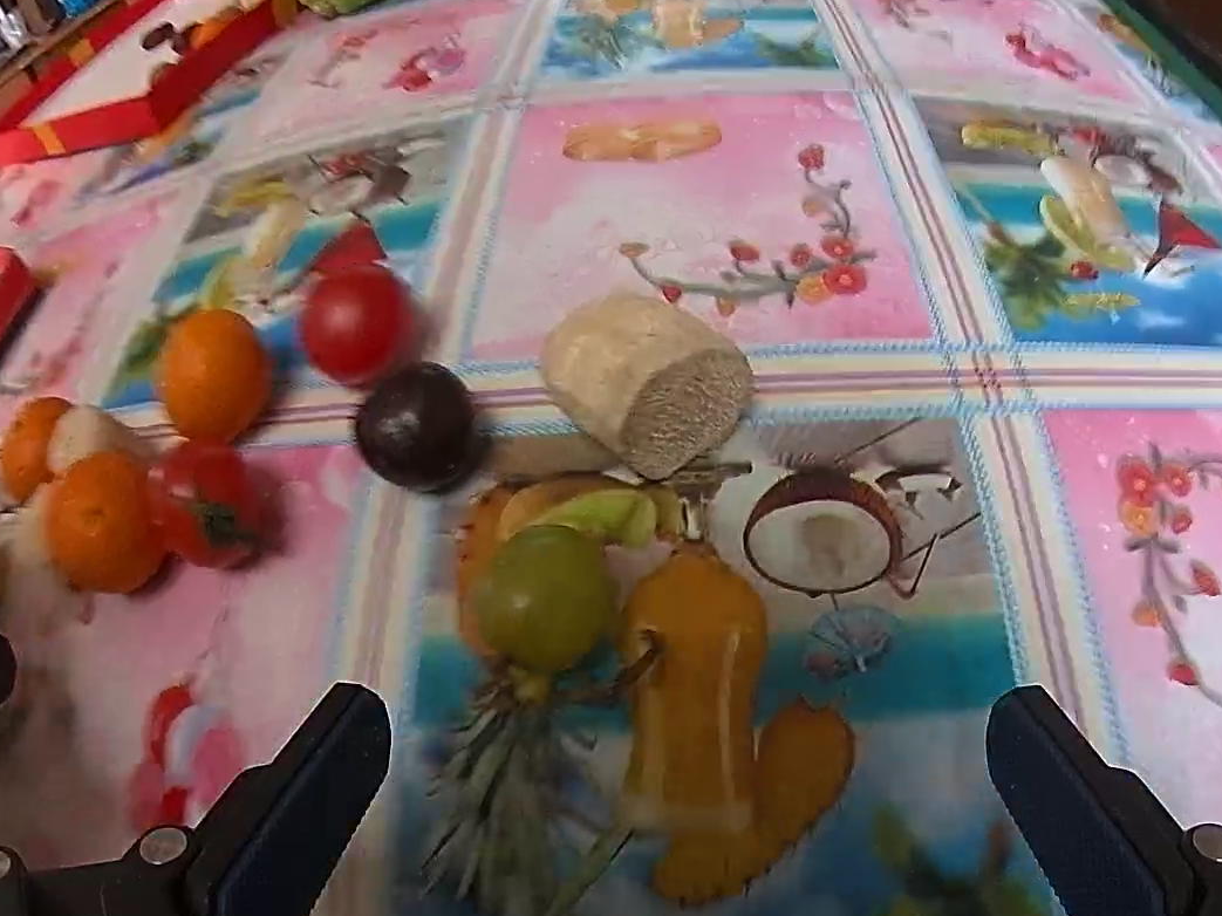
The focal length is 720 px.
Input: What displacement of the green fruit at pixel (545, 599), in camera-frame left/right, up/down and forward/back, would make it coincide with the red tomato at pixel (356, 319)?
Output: 56 mm to the left; 61 mm up; 36 mm forward
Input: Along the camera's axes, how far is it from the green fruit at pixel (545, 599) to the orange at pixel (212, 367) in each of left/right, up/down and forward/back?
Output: 95 mm to the left; 50 mm up; 28 mm forward
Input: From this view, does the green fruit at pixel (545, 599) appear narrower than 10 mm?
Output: no
